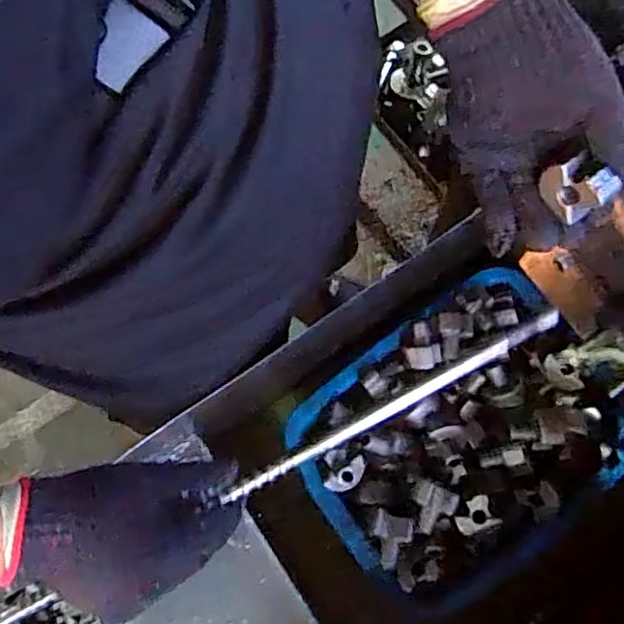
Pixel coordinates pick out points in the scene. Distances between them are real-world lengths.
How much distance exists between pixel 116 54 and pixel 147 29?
0.017 meters

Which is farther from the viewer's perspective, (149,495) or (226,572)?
(226,572)

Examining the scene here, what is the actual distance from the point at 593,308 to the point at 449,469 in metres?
0.207

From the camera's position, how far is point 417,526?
61.1 cm

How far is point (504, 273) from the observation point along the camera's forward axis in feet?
2.369

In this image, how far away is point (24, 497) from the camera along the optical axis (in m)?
0.385

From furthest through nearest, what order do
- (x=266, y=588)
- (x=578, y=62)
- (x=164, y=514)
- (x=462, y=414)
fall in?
(x=462, y=414)
(x=266, y=588)
(x=164, y=514)
(x=578, y=62)

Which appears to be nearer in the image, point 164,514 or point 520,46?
point 520,46

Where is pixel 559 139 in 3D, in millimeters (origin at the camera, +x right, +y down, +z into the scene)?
(161, -113, 422)

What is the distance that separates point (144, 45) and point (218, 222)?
0.087 m

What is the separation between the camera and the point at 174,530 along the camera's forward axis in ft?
1.340

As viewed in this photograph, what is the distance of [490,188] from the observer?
0.439 m

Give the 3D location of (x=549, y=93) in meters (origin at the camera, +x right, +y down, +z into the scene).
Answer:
(0.134, -0.124, 0.367)

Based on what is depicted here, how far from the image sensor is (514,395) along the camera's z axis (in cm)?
65.3

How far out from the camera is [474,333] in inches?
26.46

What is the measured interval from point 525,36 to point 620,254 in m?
0.232

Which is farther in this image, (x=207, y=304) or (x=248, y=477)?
(x=248, y=477)

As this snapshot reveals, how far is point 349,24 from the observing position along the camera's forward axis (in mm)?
353

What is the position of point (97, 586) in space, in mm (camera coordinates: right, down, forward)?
(-135, 172, 391)

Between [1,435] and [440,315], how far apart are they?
3.233 feet

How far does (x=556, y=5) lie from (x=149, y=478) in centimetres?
37.7

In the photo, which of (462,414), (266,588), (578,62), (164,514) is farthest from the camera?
(462,414)

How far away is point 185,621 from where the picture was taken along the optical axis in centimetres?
57.0
